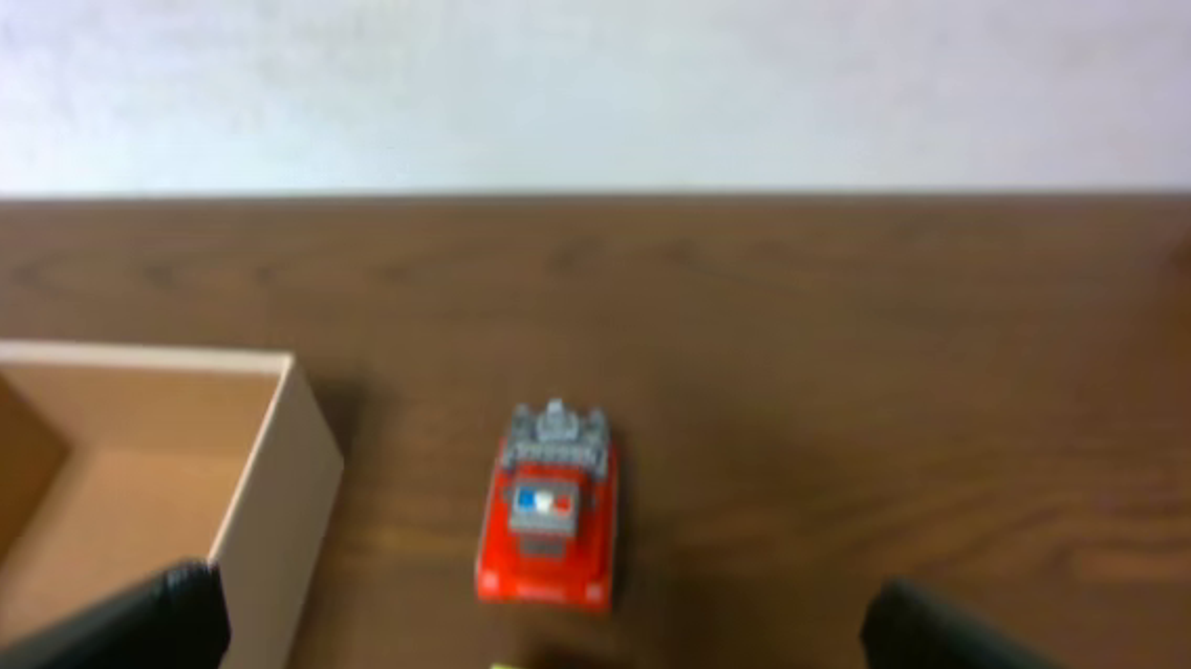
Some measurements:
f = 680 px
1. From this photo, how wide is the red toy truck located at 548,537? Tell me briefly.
Around 6.4 cm, I'd say.
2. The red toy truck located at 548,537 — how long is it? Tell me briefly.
Maybe 10.1 cm.
